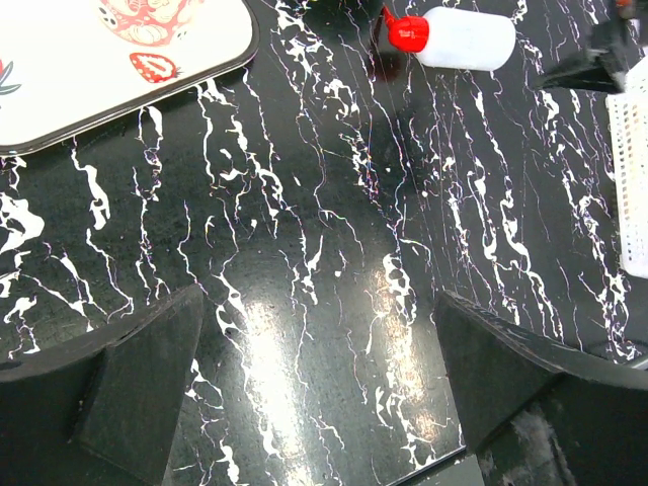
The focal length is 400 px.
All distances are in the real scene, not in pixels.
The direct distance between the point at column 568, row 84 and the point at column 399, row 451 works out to 37 centimeters.
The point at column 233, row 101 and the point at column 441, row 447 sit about 38 centimeters from each other.
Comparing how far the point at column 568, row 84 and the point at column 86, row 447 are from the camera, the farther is the point at column 568, row 84.
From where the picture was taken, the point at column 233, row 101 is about 37 centimeters away.
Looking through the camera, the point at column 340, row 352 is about 36 centimeters away.
